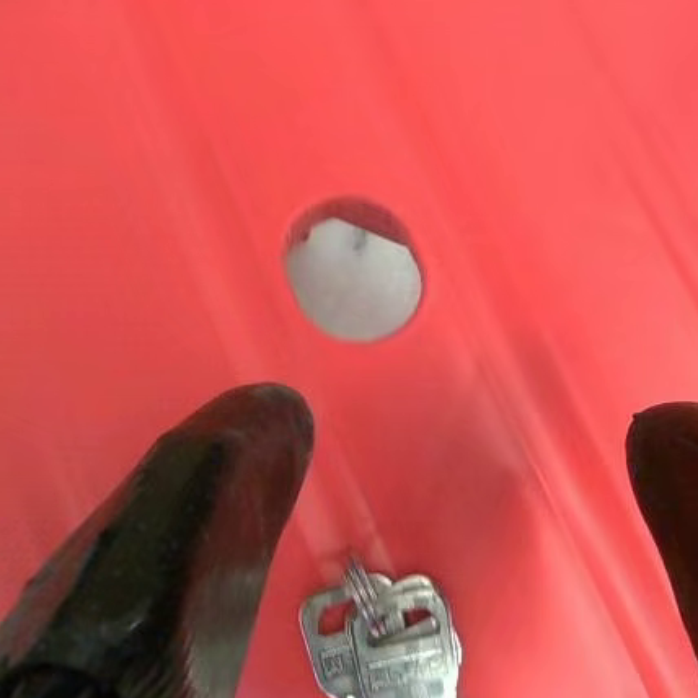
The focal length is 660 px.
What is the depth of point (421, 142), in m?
0.148
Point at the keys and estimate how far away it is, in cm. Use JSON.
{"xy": [393, 662], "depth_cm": 11.6}
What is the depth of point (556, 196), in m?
0.147
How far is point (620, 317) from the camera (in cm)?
14.0
